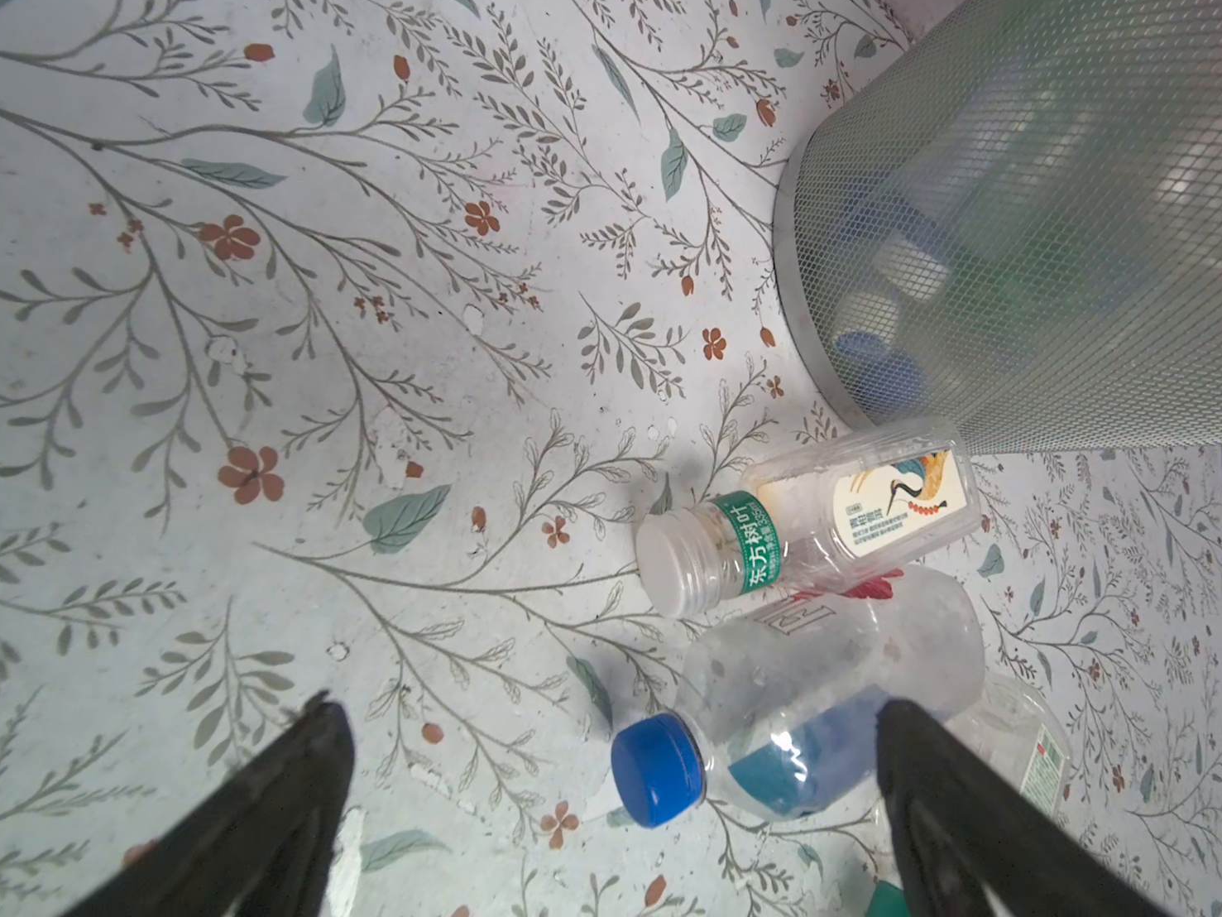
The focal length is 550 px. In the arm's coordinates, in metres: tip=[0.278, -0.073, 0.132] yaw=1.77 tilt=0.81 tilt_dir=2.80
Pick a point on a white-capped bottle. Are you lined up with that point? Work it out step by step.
White-capped bottle: at (819, 516)
Where the gripper would land if lowered straight down: (449, 632)
Gap right in the image ≈ 0.136 m
Gap up in the image ≈ 0.039 m
Image right, in the arm's axes = (cos(yaw), sin(yaw)) = (cos(1.77), sin(1.77)) = (-0.198, 0.980)
Image up, in the arm's axes = (-sin(yaw), cos(yaw)) = (-0.980, -0.198)
Move = gap right × image right + gap up × image up = 0.136 × (-0.198, 0.980) + 0.039 × (-0.980, -0.198) = (-0.065, 0.126) m
Target = tip + move = (0.278, -0.073) + (-0.065, 0.126) = (0.213, 0.053) m
Length of the move = √((-0.065)² + 0.126²) = 0.142 m
Lined up (within 0.02 m)? 0.142 ≥ 0.02, so no
